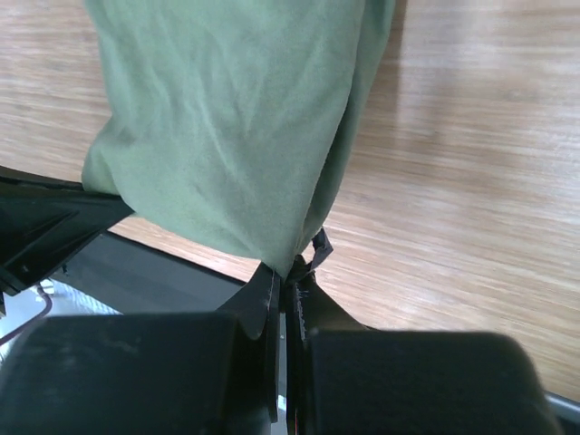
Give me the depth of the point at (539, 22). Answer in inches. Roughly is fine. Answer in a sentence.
Measured from the camera, the point at (539, 22) is 5 inches away.

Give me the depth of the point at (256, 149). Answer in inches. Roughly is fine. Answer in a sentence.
Measured from the camera, the point at (256, 149) is 8 inches away.

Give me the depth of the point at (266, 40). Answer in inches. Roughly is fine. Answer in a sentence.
Measured from the camera, the point at (266, 40) is 7 inches away.

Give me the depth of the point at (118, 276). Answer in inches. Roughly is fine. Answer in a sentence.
Measured from the camera, the point at (118, 276) is 15 inches away.

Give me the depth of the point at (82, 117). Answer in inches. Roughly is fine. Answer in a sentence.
Measured from the camera, the point at (82, 117) is 12 inches away.

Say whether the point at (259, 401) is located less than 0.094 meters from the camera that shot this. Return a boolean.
True

